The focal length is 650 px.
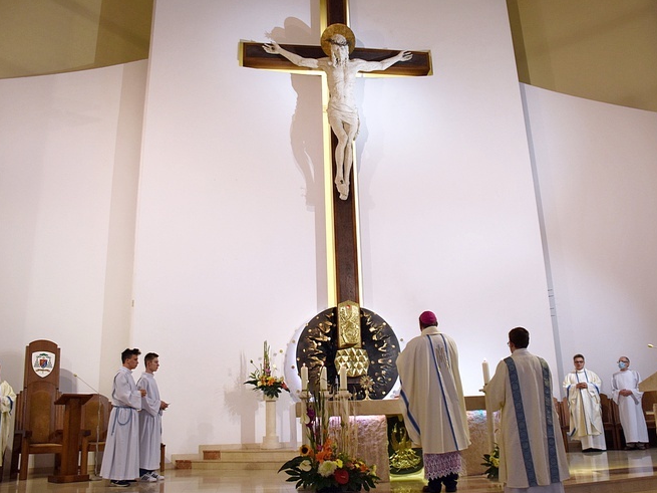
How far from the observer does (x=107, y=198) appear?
8.61m

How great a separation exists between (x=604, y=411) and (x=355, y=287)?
4.03 m

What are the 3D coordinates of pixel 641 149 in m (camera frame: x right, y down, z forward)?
(4.81, -1.50, 9.90)

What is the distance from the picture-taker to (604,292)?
9230 mm

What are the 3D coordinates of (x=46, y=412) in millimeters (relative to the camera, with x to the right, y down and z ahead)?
(-3202, 1881, 7541)

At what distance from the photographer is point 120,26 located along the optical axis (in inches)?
402

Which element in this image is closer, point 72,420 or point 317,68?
point 72,420

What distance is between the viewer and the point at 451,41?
9.41 meters

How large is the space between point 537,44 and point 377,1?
309 cm

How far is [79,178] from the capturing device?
8.59m

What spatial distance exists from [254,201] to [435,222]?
240 centimetres

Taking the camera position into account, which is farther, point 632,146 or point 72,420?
point 632,146

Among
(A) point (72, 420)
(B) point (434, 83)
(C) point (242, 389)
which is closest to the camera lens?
(A) point (72, 420)

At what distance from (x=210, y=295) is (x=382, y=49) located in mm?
3900

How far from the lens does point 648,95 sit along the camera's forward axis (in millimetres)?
10305

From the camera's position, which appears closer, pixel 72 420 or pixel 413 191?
pixel 72 420

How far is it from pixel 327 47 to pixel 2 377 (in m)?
5.62

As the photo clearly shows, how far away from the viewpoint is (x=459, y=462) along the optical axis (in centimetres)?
468

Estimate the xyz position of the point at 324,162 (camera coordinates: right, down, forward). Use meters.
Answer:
(-0.05, -1.12, 8.69)

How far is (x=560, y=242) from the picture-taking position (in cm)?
929

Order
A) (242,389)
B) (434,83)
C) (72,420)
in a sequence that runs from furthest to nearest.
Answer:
(434,83), (242,389), (72,420)

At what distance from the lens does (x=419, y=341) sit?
4848 mm

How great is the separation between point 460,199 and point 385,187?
3.37 feet
